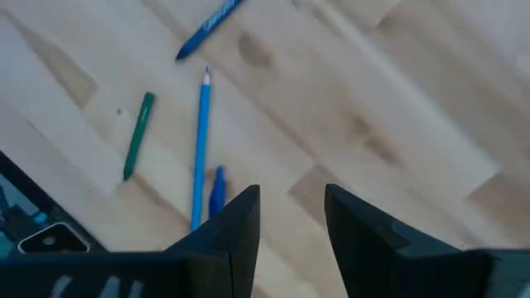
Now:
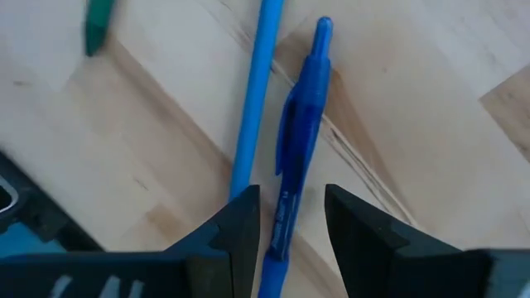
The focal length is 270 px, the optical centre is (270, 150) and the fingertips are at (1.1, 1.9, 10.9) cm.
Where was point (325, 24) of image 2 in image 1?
[220, 168]
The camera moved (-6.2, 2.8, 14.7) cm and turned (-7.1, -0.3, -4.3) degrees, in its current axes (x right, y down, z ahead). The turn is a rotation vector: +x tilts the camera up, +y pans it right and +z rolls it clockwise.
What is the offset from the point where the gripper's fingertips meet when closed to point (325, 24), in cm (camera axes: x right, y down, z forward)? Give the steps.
In image 1: (220, 168)
Lens distortion: small
Without the rotation = (220, 168) rotated by (7.1, 0.3, 4.3) degrees = (221, 131)
Parallax in y = 131 - 24 = 107 px
Pixels from centre = 131 - 150 = -19 px
Depth = (focal length · move down - pixels from centre · move ahead) / parallax = (270 · 2.8 - (-19) · 14.7) / 107 = (756 - (-279.3)) / 107 = 1035.3 / 107 = 9.7 cm
Right of the camera = (x - centre x) · depth / focal length = (325 - 270) · 9.7 / 270 = 2.0 cm
Down from the camera = (y - centre y) · depth / focal length = (24 - 150) · 9.7 / 270 = -4.5 cm
From the fingertips = (right, down, depth) - fingertips = (2.0, -4.5, 9.7) - (1.1, 1.9, 10.9) = (0.9, -6.4, -1.2) cm
Is that point where the fingertips would close? no
